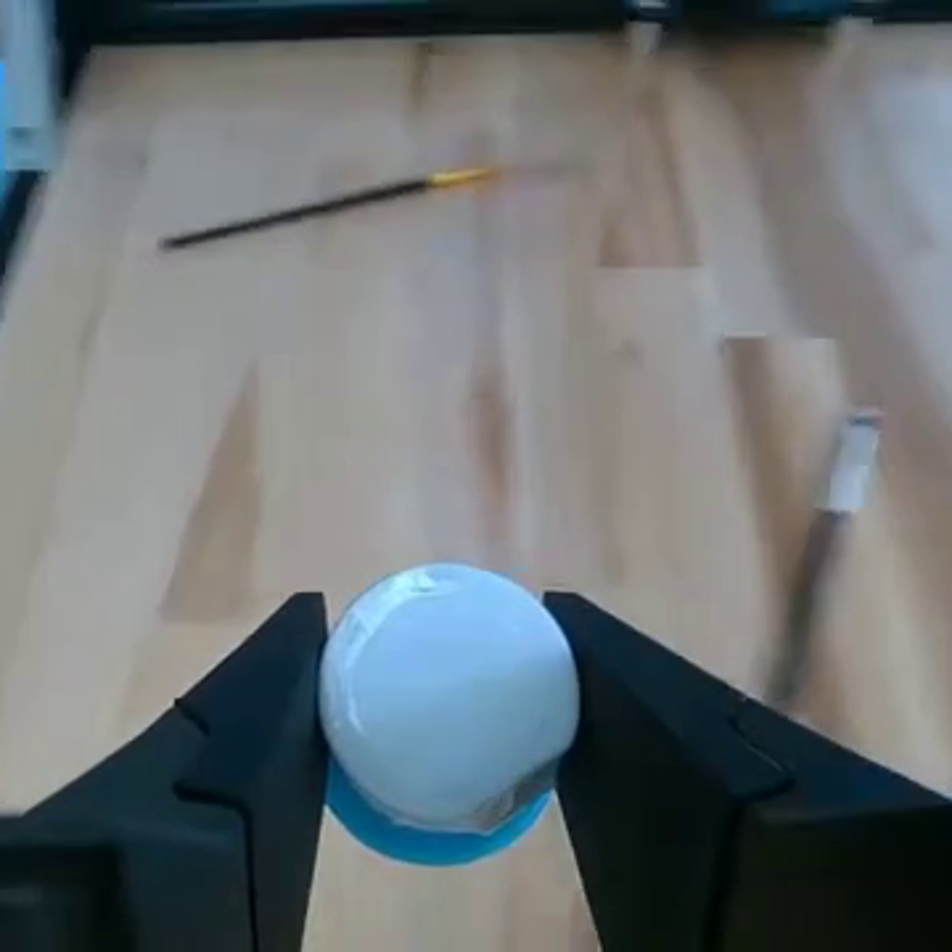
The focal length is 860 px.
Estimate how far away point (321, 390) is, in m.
0.354
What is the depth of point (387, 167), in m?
0.426
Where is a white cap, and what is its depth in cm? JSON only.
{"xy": [442, 694], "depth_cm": 8.8}
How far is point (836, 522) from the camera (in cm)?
30.6
